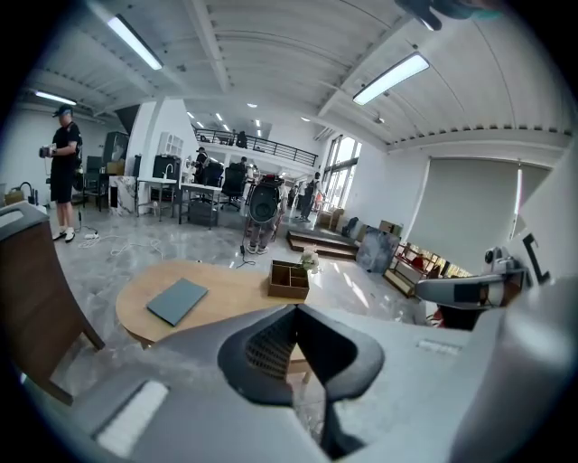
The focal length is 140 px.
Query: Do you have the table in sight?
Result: Yes
